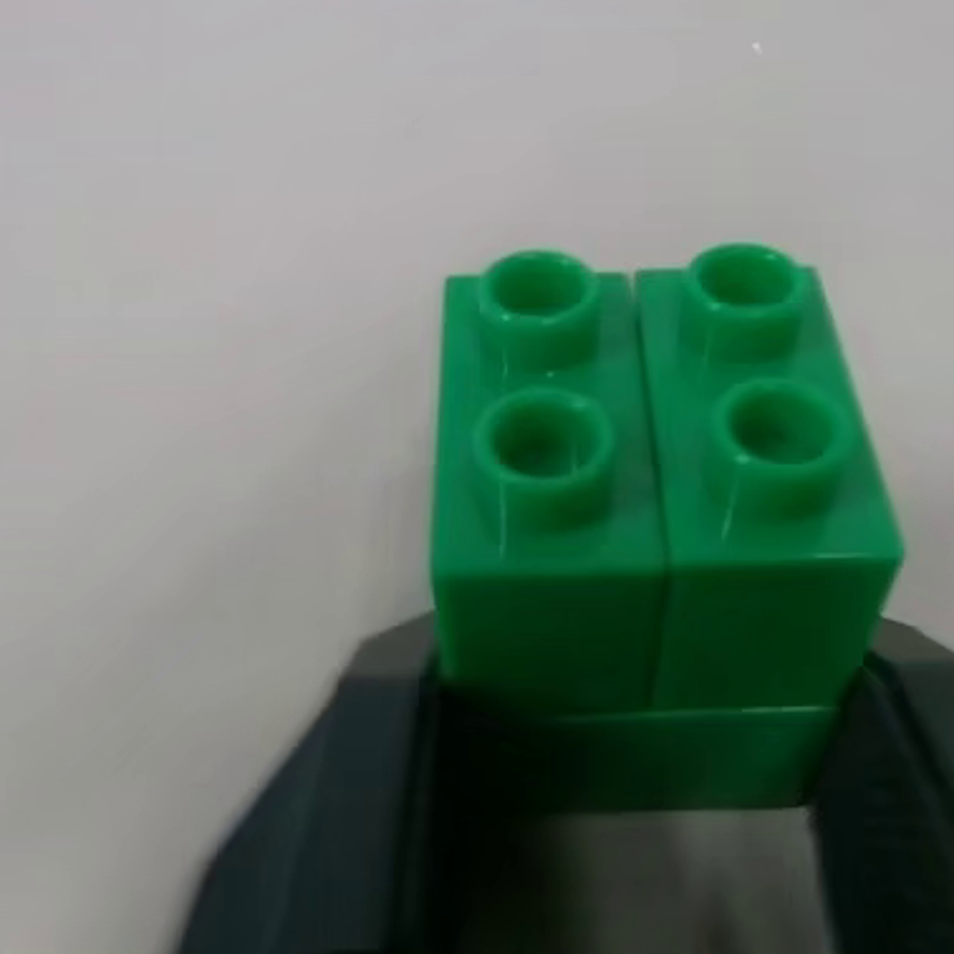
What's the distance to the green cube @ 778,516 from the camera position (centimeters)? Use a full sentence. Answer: From the viewpoint of this photo, the green cube @ 778,516 is 7.1 cm away.
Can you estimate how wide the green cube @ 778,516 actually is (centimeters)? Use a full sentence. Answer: A gripper closing on the green cube @ 778,516 needs an opening of about 1.7 cm.
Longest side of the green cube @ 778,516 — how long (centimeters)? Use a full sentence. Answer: Tip to tip, the green cube @ 778,516 measures about 3.9 cm.
